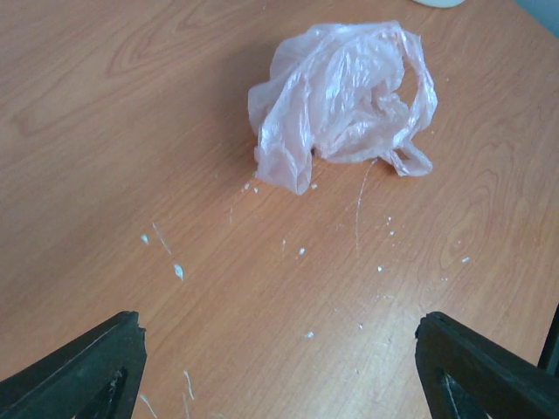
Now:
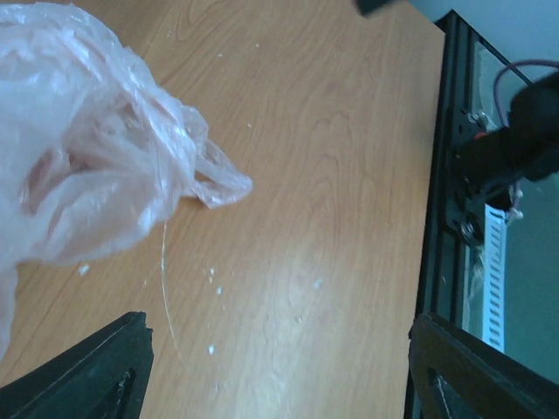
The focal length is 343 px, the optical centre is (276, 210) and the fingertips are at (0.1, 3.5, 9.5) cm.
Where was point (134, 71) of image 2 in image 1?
[421, 52]
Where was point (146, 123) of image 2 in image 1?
[420, 81]
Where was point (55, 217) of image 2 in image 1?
[341, 132]
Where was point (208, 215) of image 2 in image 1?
[394, 181]
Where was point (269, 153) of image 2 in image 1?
[443, 155]
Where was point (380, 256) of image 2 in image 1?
[524, 261]
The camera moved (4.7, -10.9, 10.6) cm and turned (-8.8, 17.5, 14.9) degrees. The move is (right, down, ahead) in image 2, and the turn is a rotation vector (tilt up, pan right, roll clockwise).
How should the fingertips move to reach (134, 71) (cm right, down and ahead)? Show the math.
Match in image 1: (421, 52)
Lens distortion: small
Without the rotation = (421, 52) rotated by (8.8, -17.5, -14.9) degrees = (265, -25)
Parallax in x = 265 - 134 = 131 px
Pixels from centre = 265 - 276 = -11 px
Depth = (focal length × move right - pixels from centre × move ahead) / parallax = (343 × 4.7 - (-11) × 10.6) / 131 = (1612.1 - (-116.6)) / 131 = 1728.7 / 131 = 13.2 cm
Right of the camera = (x - centre x) × depth / focal length = (134 - 276) × 13.2 / 343 = -5.5 cm
Down from the camera = (y - centre y) × depth / focal length = (71 - 210) × 13.2 / 343 = -5.3 cm
Offset = (right, down, depth) - fingertips = (-5.5, -5.3, 13.2) - (0.1, 3.5, 9.5) = (-5.6, -8.8, 3.7) cm
If I closed now, would that point be between the fingertips? no
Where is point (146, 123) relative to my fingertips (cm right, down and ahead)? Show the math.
Match in image 1: (420, 81)
Lens distortion: small
Without the rotation = (420, 81) rotated by (8.8, -17.5, -14.9) degrees = (271, 7)
Parallax in x = 271 - 146 = 125 px
Pixels from centre = 271 - 276 = -5 px
Depth = (focal length × move right - pixels from centre × move ahead) / parallax = (343 × 4.7 - (-5) × 10.6) / 125 = (1612.1 - (-53)) / 125 = 1665.1 / 125 = 13.3 cm
Right of the camera = (x - centre x) × depth / focal length = (146 - 276) × 13.3 / 343 = -5.0 cm
Down from the camera = (y - centre y) × depth / focal length = (123 - 210) × 13.3 / 343 = -3.4 cm
Offset = (right, down, depth) - fingertips = (-5.0, -3.4, 13.3) - (0.1, 3.5, 9.5) = (-5.1, -6.9, 3.8) cm
If I closed now, would that point be between the fingertips? no
